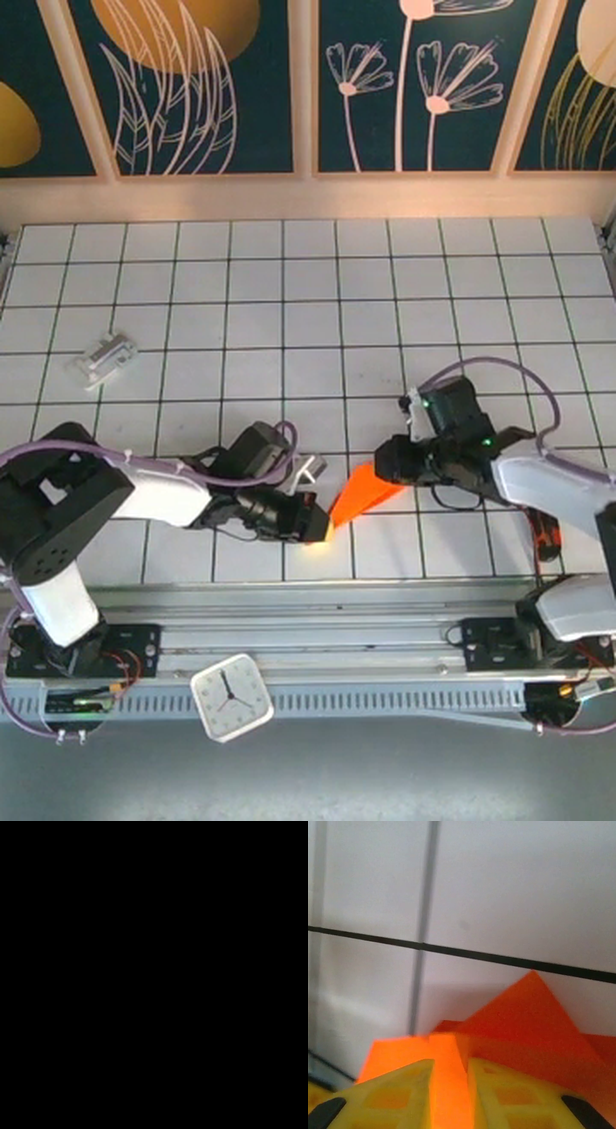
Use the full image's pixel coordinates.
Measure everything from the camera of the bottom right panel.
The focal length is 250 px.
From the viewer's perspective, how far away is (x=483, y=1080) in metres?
0.072

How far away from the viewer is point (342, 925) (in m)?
0.169

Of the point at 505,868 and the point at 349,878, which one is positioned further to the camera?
the point at 349,878

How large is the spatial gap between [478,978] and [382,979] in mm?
64

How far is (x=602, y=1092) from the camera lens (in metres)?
0.073

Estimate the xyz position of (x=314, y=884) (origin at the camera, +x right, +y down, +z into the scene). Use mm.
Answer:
(-110, -67, 182)

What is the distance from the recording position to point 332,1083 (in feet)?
0.612

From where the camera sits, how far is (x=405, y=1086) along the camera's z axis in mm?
69

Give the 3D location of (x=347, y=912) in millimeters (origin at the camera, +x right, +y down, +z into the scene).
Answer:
(-76, -42, 165)

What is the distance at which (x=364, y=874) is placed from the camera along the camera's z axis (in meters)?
0.155

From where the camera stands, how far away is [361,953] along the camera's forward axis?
0.528 ft

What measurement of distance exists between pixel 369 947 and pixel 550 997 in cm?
11.1

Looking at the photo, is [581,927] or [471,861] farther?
[471,861]

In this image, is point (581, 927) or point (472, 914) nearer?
point (581, 927)

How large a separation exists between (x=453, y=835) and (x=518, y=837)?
0.109 ft

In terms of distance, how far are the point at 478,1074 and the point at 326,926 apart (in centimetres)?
16.0

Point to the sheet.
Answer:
[529, 1014]

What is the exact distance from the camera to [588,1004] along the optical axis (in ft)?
0.331
